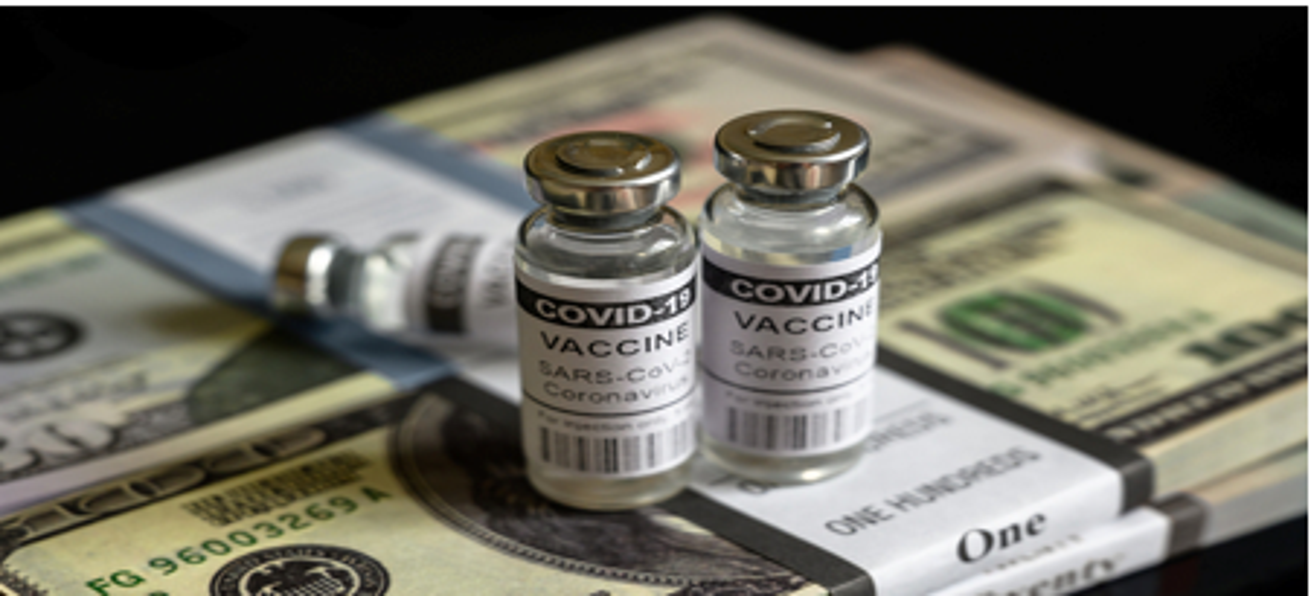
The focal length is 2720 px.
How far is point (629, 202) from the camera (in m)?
0.255
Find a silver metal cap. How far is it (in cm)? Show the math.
Position in the image: (603, 172)
Endpoints: (527, 172), (675, 172)
Apparent size = 675 - 527 = 148 px
Real size ~ 1.4 cm
Distance = focal length * real size / apparent size = 2720 * 1.4 / 148 = 25.7 cm
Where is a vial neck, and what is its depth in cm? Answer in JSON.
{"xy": [789, 199], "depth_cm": 26.2}
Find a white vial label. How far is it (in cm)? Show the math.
Position in the image: (789, 353)
Endpoints: (783, 454), (795, 266)
Apparent size = sqrt((795 - 783)**2 + (454 - 266)**2) = 188 px
Real size ~ 1.9 cm
Distance = focal length * real size / apparent size = 2720 * 1.9 / 188 = 27.5 cm
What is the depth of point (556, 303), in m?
0.262
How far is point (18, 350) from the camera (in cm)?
31.6
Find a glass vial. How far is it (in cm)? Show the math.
Position in the image: (606, 321)
Endpoints: (603, 132), (611, 507)
Apparent size = sqrt((611 - 603)**2 + (507 - 132)**2) = 375 px
Real size ~ 3.6 cm
Distance = focal length * real size / apparent size = 2720 * 3.6 / 375 = 26.1 cm
